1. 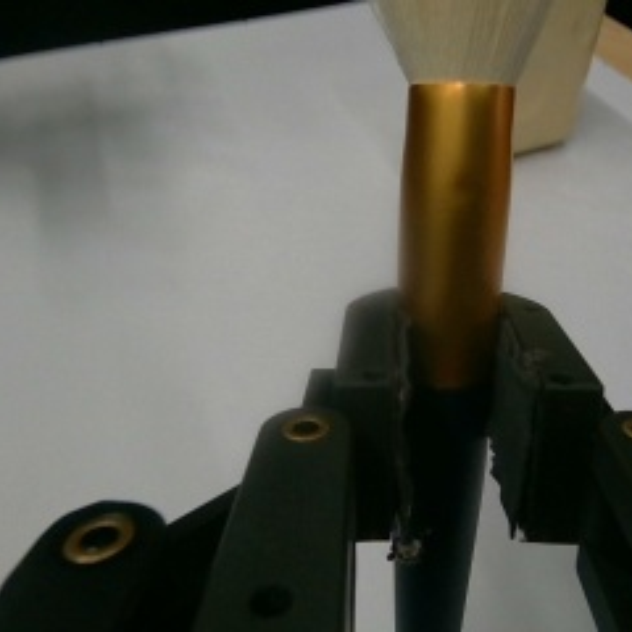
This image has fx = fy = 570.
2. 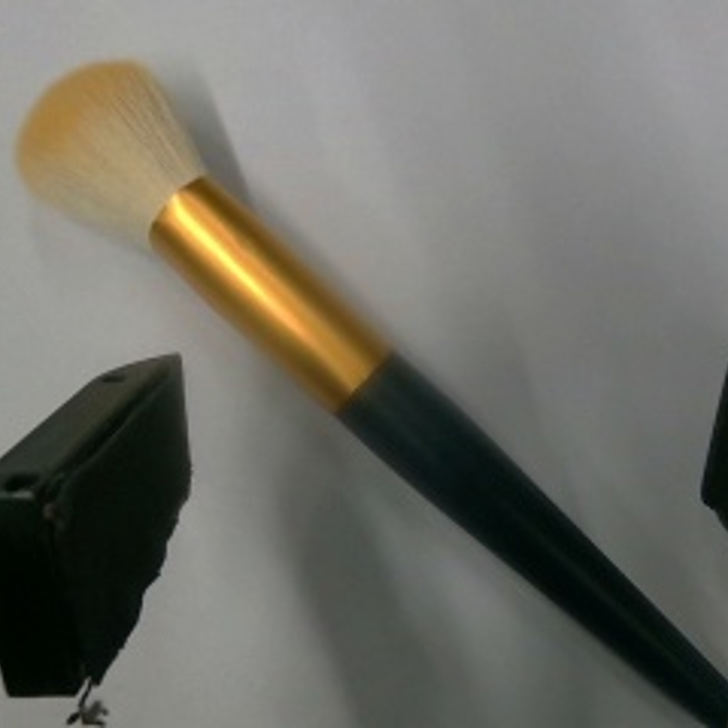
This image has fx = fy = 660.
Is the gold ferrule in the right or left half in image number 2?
Left
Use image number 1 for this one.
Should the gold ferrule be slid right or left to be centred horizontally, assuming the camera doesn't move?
Left
